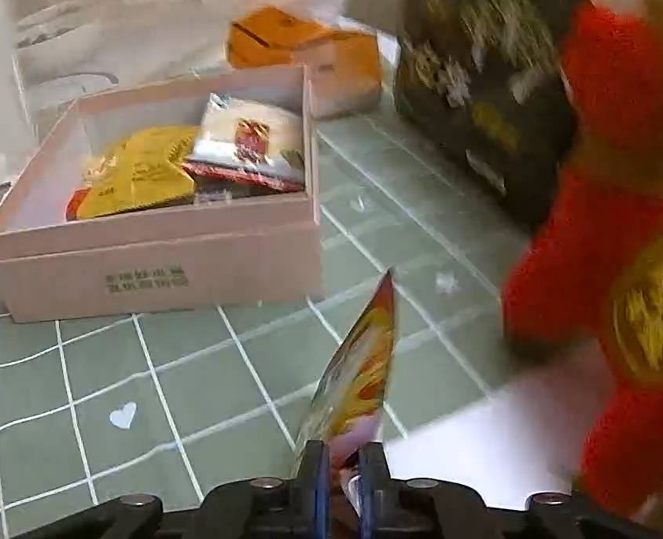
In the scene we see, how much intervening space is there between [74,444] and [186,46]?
600 millimetres

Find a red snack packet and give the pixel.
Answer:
(360, 367)

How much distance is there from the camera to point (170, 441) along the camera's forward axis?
262mm

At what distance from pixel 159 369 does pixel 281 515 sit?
22.6 cm

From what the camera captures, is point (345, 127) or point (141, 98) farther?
point (345, 127)

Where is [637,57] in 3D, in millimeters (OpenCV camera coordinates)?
(121, -87, 201)

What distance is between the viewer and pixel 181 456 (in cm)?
25.4

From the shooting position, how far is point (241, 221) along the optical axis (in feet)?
0.978

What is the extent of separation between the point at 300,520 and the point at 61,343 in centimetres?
27.8

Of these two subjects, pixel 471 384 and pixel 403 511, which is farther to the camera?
pixel 471 384

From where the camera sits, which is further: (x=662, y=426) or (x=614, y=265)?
(x=614, y=265)

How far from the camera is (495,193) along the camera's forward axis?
1.252 feet

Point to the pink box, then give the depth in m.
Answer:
[151,273], 0.314 m

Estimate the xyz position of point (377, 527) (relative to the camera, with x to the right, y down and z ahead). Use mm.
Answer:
(7, 41, 86)

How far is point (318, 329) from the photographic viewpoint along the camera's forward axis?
312 millimetres

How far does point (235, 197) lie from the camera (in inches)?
14.84

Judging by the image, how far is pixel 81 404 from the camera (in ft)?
0.922

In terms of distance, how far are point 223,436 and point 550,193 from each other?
0.231 m

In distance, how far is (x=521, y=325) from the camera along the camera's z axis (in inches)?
10.71
